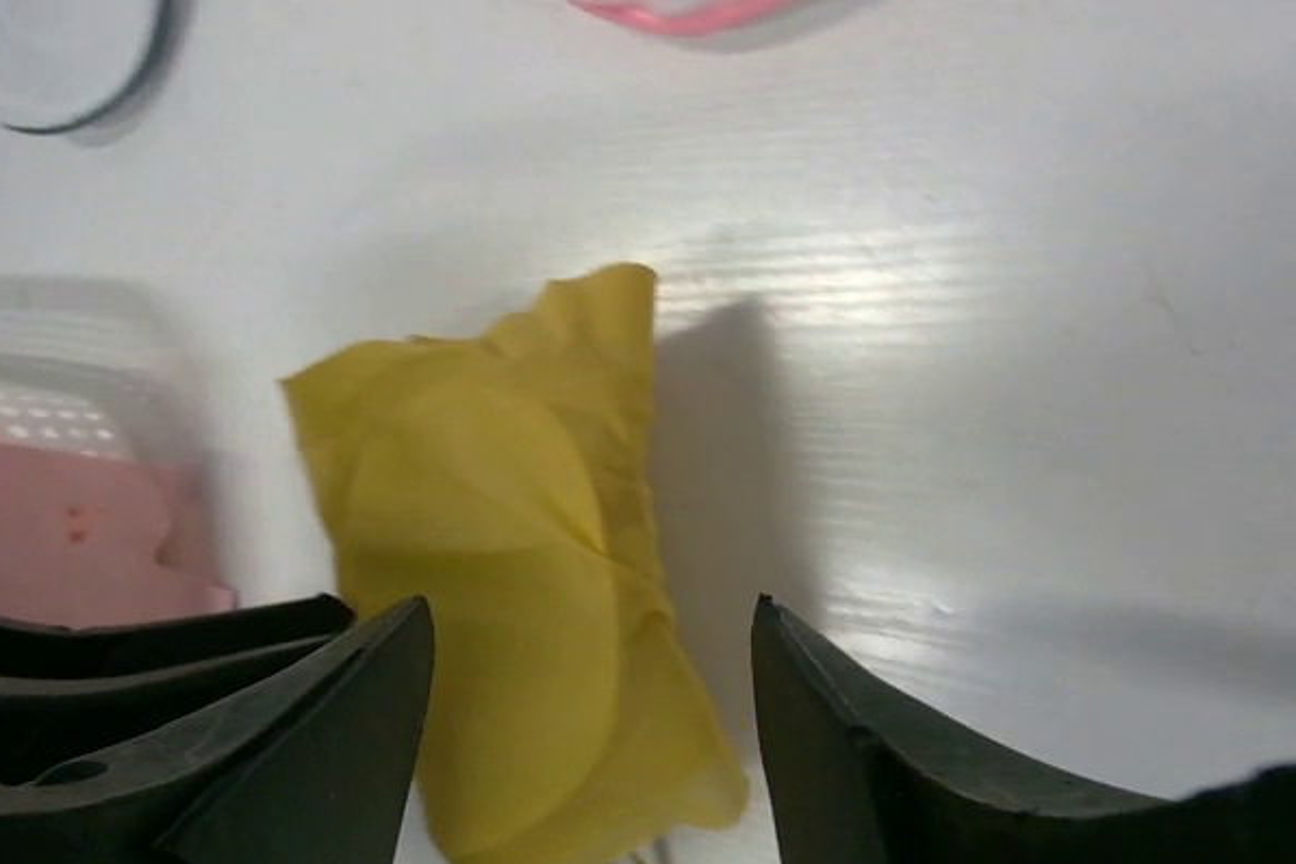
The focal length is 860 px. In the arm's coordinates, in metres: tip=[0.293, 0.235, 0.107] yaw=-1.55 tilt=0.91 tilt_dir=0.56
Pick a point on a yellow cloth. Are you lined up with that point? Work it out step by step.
Yellow cloth: at (478, 465)
Where the gripper would land if lowered straight down: (795, 550)
Gap right in the picture ≈ -0.063 m
Gap up in the picture ≈ 0.022 m
Picture right, in the arm's axes = (cos(yaw), sin(yaw)) = (cos(-1.55), sin(-1.55)) = (0.021, -1.000)
Picture up, in the arm's axes = (-sin(yaw), cos(yaw)) = (1.000, 0.021)
Move = gap right · picture right + gap up · picture up = -0.063 · (0.021, -1.000) + 0.022 · (1.000, 0.021) = (0.021, 0.063) m
Target = tip + move = (0.293, 0.235) + (0.021, 0.063) = (0.314, 0.298) m
Distance to move = √(0.021² + 0.063²) = 0.066 m
Lined up (within 0.02 m)? 0.066 ≥ 0.02, so no
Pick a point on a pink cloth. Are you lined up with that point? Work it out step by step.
Pink cloth: at (24, 532)
Where the gripper would land if lowered straight down: (795, 550)
Gap right in the picture ≈ -0.269 m
Gap up in the picture ≈ -0.009 m, after correcting for the viewing angle (in raw pixels, the point is above the landing spot)
Picture right, in the arm's axes = (cos(yaw), sin(yaw)) = (cos(-1.55), sin(-1.55)) = (0.021, -1.000)
Picture up, in the arm's axes = (-sin(yaw), cos(yaw)) = (1.000, 0.021)
Move = gap right · picture right + gap up · picture up = -0.269 · (0.021, -1.000) + (-0.009) · (1.000, 0.021) = (-0.015, 0.269) m
Target = tip + move = (0.293, 0.235) + (-0.015, 0.269) = (0.278, 0.504) m
Distance to move = √((-0.015)² + 0.269²) = 0.269 m
Lined up (within 0.02 m)? 0.269 ≥ 0.02, so no
